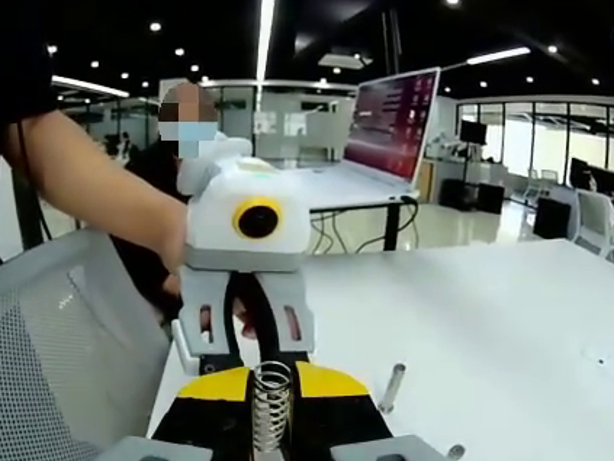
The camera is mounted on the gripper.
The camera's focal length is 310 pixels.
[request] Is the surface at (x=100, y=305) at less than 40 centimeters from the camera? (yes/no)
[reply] Yes.
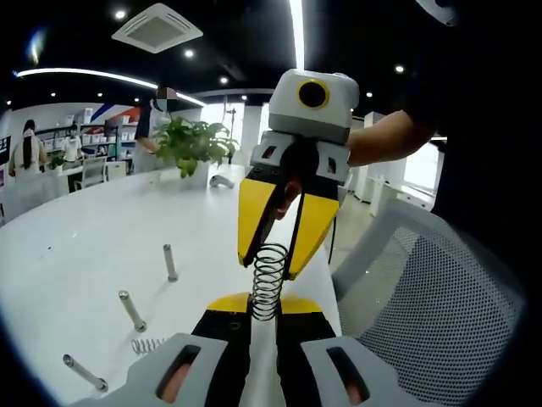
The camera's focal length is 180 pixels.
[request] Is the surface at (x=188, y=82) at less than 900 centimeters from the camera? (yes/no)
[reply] Yes.
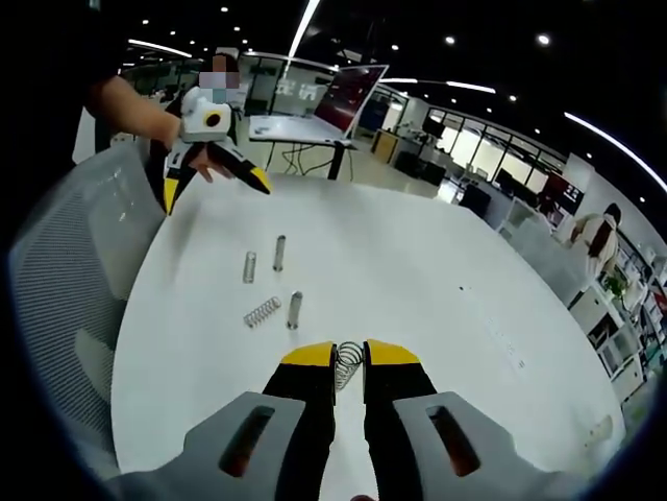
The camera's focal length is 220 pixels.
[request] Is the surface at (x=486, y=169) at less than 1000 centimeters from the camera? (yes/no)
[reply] Yes.
